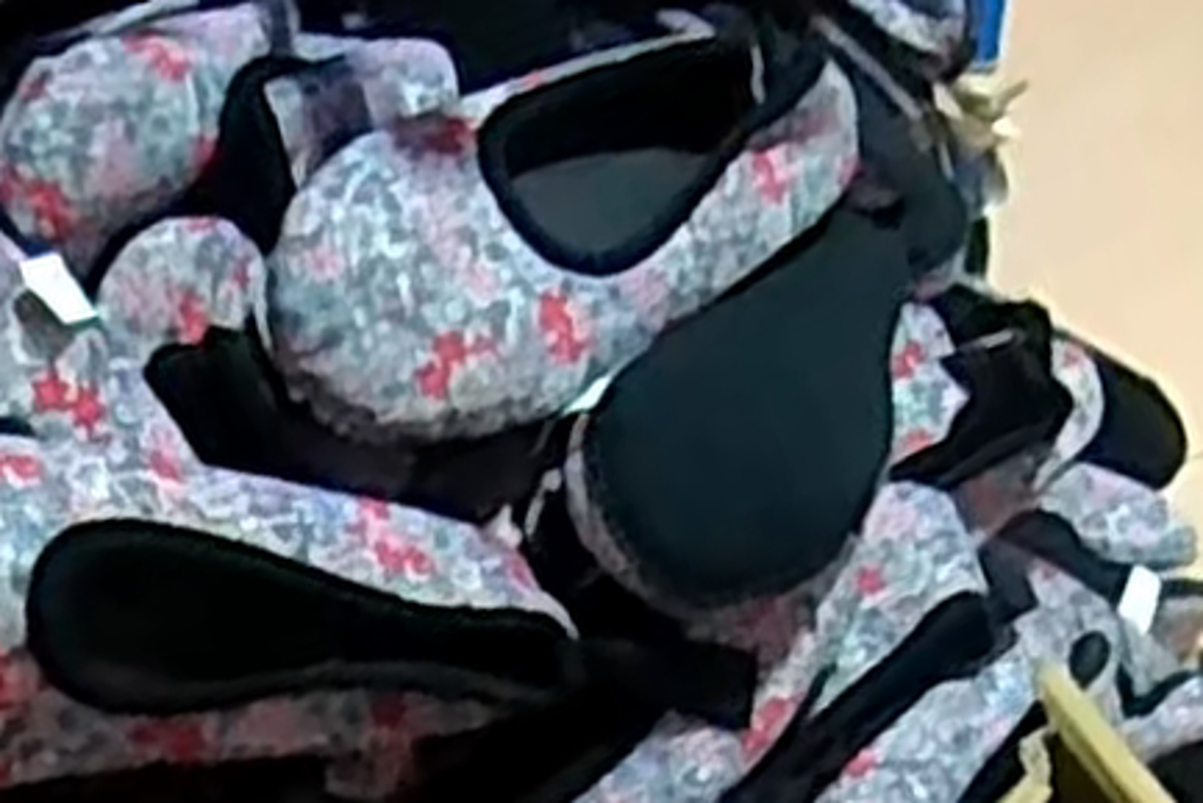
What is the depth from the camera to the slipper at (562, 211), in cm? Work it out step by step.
Edge pixels: (267, 342), (857, 133)
Actual size across the view ≈ 21.5 cm
Size in pixels = sqrt((857 - 267)^2 + (342 - 133)^2) = 626 px
Focal length ≈ 2080 px
Distance = focal length * actual size / size in pixels = 2080 * 21.5 / 626 = 71.4 cm
